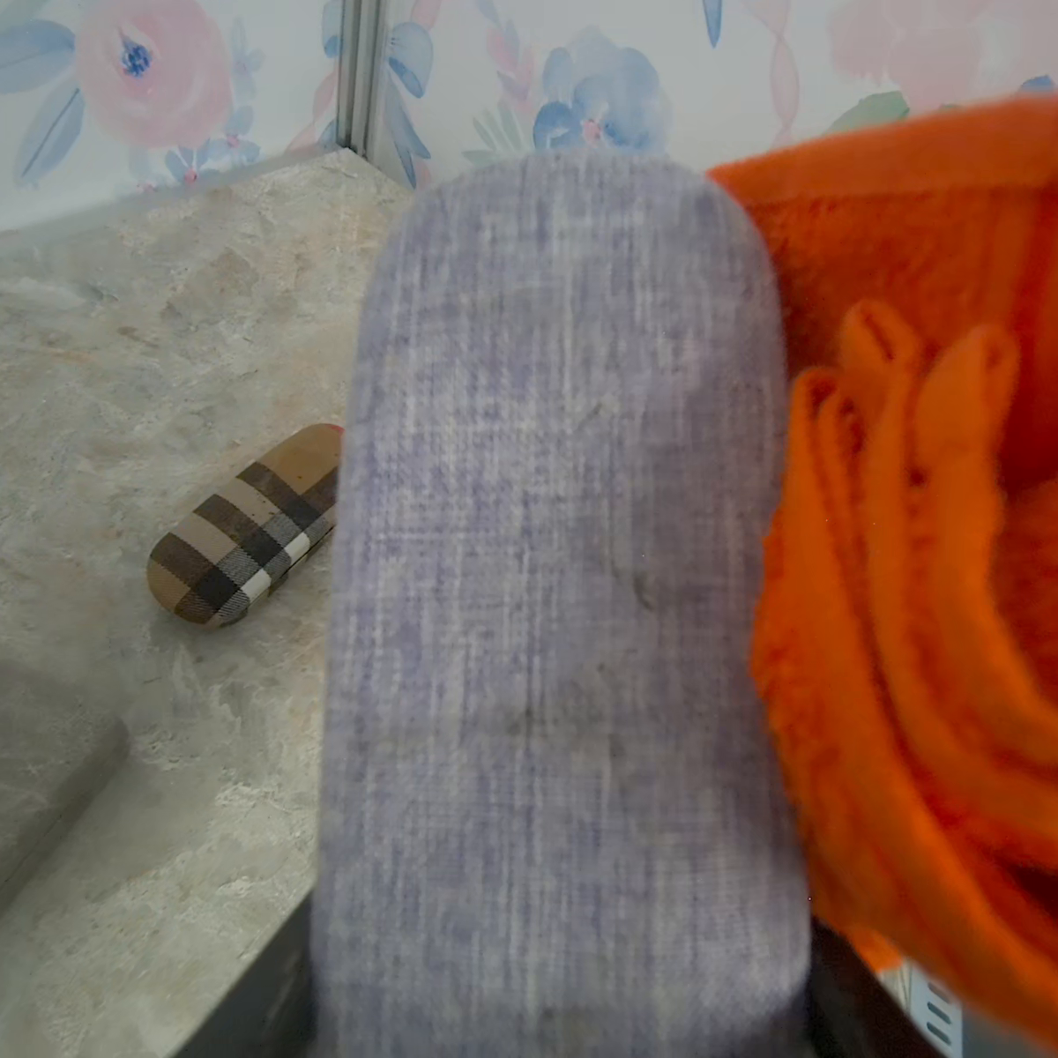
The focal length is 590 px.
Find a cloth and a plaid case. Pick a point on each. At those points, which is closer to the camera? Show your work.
Cloth: pixel (1003, 424), depth ≈ 5.5 cm
Plaid case: pixel (221, 560), depth ≈ 33.8 cm
Comparison: 5.5 < 33.8
Closer to the camera: cloth
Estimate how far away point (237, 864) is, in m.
0.294
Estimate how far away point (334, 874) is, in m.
0.071
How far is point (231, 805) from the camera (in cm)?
30.7
